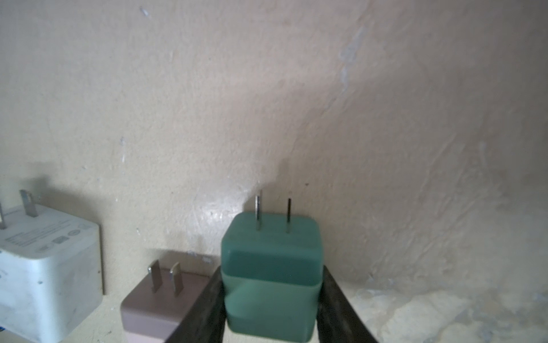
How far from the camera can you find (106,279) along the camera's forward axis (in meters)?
0.132

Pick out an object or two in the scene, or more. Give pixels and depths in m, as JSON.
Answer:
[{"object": "whole mint green plug", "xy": [271, 296], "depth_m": 0.073}, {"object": "white plug", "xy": [44, 276], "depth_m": 0.096}, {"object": "pink plug", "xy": [154, 309], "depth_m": 0.097}]

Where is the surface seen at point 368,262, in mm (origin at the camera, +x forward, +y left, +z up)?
(99, -50, -44)

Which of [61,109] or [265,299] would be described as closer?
[265,299]

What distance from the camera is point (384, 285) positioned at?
100 millimetres

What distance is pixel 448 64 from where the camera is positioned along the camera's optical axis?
0.074 metres

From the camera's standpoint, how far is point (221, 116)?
3.65 inches

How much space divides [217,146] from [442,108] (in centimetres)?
9.9

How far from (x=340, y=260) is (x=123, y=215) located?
0.128 m

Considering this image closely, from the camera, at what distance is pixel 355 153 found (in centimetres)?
8.7

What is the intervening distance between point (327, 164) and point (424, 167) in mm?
41

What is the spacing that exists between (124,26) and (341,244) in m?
0.143

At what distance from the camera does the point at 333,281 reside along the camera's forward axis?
0.077 metres

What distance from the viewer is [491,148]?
78 mm

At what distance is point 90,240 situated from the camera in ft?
0.376

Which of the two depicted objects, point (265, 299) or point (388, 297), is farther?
point (388, 297)

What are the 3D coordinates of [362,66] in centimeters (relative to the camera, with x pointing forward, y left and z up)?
(7.8, -3.7, 3.9)
